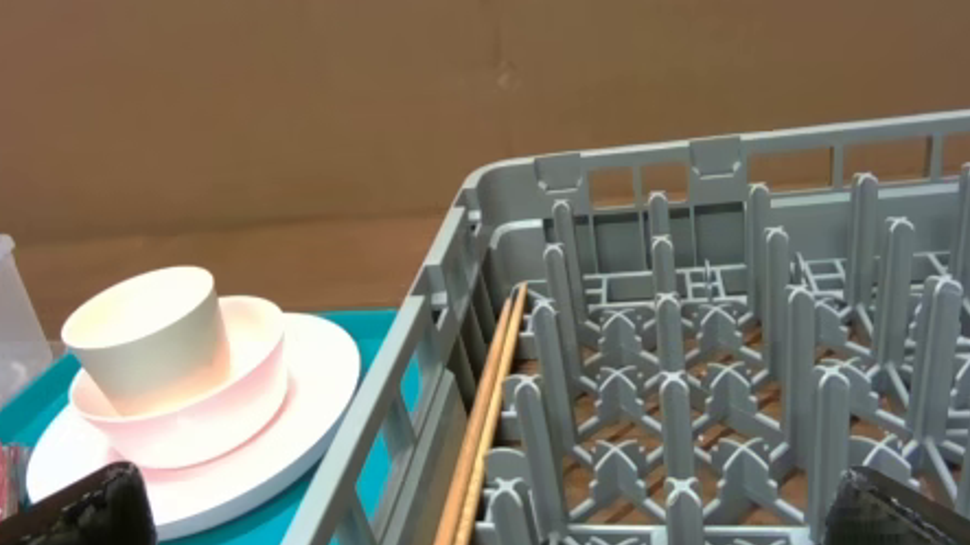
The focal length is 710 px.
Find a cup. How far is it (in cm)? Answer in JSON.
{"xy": [145, 333], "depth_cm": 35.0}
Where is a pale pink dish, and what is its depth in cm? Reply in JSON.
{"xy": [174, 438], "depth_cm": 36.9}
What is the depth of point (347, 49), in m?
0.626
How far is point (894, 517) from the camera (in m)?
0.080
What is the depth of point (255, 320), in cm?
42.4
